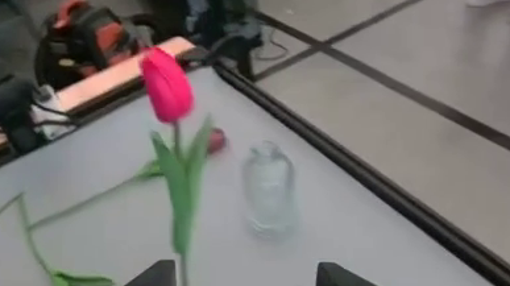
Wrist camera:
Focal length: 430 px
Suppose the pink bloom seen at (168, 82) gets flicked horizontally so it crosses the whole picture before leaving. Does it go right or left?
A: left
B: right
B
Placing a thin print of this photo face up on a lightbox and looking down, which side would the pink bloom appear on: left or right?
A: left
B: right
A
